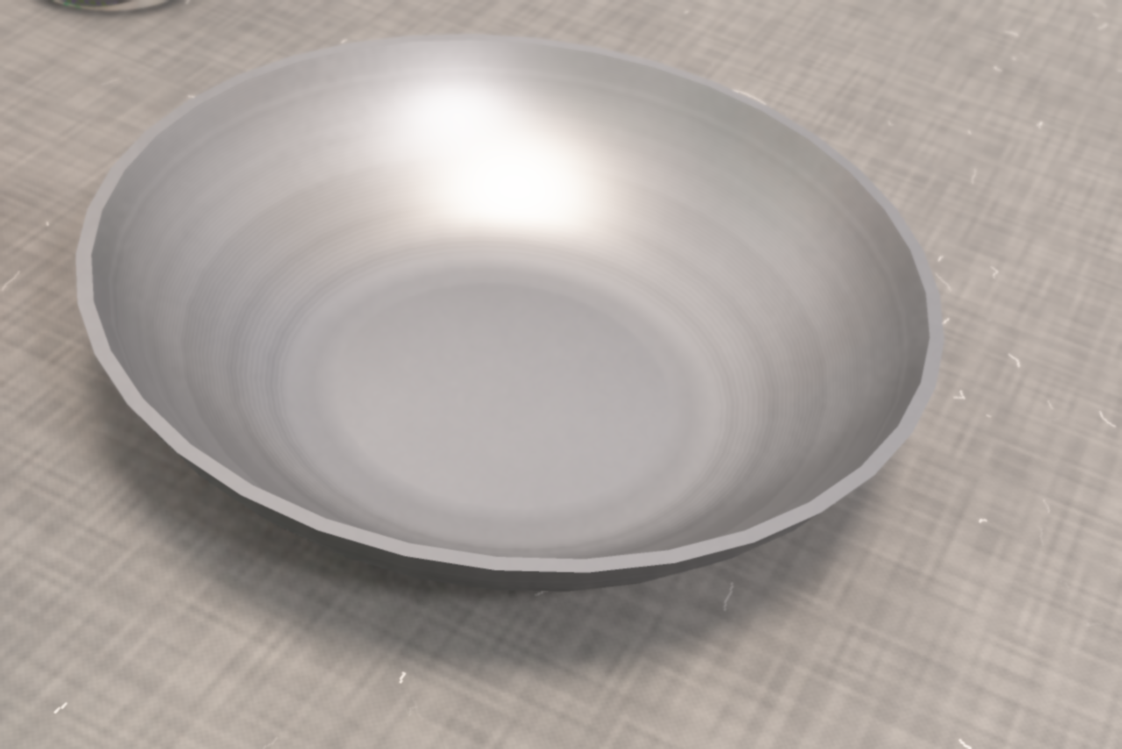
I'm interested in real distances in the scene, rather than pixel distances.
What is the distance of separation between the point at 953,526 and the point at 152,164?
0.190 meters

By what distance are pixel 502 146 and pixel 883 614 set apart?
6.01 inches

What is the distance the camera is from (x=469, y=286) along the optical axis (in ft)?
1.305

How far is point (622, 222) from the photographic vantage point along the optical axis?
41.0cm

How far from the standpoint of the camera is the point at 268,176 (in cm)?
39.0

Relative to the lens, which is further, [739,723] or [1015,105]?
[1015,105]

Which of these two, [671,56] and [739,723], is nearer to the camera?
[739,723]

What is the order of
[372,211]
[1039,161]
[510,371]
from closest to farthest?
[510,371], [372,211], [1039,161]

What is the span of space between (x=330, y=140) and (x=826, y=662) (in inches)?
6.78

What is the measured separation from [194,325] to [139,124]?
0.107 metres

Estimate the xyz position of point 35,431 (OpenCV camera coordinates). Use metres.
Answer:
(-0.111, 0.012, 0.352)

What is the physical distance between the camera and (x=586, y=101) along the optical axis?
41.5cm

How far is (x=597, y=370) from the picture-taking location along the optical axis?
0.380 m

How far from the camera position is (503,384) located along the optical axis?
373 millimetres

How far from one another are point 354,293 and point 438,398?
40 millimetres

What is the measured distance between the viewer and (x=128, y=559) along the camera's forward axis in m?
0.328

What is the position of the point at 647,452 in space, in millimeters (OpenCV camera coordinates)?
(19, 17, 361)

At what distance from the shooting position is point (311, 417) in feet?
1.173

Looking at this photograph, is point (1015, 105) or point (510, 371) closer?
point (510, 371)

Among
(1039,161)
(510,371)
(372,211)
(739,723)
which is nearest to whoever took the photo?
(739,723)

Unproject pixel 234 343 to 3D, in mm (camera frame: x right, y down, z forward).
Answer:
(-71, -7, 363)

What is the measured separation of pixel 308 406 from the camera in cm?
36.0

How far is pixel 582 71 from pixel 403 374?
0.311 feet
